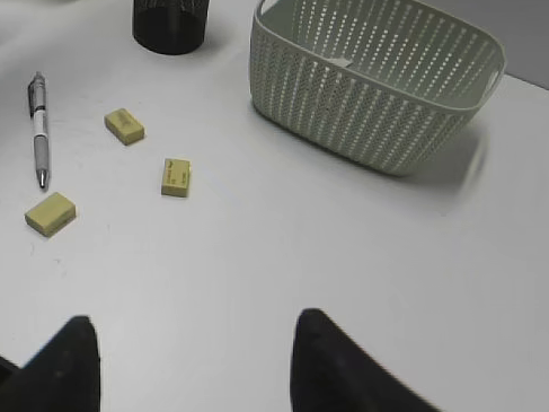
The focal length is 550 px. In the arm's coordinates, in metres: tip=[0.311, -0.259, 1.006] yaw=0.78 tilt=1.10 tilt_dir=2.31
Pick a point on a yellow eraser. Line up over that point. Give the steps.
Yellow eraser: at (55, 210)
Going straight down, the gripper lands: below the picture
Offset right in the picture ≈ -0.087 m
Offset up in the picture ≈ 0.224 m
Picture right, in the arm's axes = (cos(yaw), sin(yaw)) = (cos(0.78), sin(0.78)) = (0.711, 0.703)
Picture up, in the arm's axes = (-sin(yaw), cos(yaw)) = (-0.703, 0.711)
Move = offset right * picture right + offset up * picture up = -0.087 * (0.711, 0.703) + 0.224 * (-0.703, 0.711) = (-0.219, 0.098) m
New position = tip + move = (0.311, -0.259) + (-0.219, 0.098) = (0.092, -0.161) m
Length of the move = sqrt((-0.219)^2 + 0.098^2) = 0.240 m
Lined up to begin with (within 0.02 m)? 0.240 >= 0.02, so no
